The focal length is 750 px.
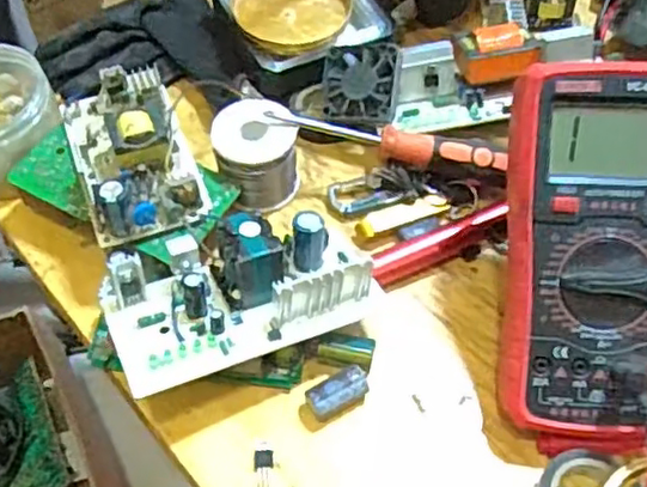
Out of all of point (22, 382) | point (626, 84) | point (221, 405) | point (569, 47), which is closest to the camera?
point (626, 84)

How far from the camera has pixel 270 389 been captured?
0.42 metres

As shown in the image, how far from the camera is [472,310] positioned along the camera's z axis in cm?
44.5

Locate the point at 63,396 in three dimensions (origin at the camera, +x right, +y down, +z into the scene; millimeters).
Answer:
(-289, 170, 816)

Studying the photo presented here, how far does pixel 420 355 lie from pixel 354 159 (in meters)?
0.15

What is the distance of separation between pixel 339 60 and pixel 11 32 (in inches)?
14.35

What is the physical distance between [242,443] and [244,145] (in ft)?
0.58

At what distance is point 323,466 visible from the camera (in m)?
0.40

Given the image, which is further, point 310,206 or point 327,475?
point 310,206

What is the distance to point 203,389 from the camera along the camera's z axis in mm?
417

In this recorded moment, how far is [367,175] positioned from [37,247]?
22.0cm

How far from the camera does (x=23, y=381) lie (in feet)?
2.87

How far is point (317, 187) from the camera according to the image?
497mm

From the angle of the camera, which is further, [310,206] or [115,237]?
[310,206]

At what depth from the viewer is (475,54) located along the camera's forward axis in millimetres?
493

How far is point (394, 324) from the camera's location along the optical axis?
17.17 inches

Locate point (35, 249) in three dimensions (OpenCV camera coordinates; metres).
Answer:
(-0.186, 0.004, 0.474)

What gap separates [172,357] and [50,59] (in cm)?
28.5

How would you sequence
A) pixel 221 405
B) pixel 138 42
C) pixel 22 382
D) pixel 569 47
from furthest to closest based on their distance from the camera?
pixel 22 382 → pixel 138 42 → pixel 569 47 → pixel 221 405

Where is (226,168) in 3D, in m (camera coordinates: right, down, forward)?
(-0.061, -0.048, 0.473)

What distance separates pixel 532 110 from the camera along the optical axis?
0.37 metres

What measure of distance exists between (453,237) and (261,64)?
0.580 feet

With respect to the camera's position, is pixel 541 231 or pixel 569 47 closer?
pixel 541 231
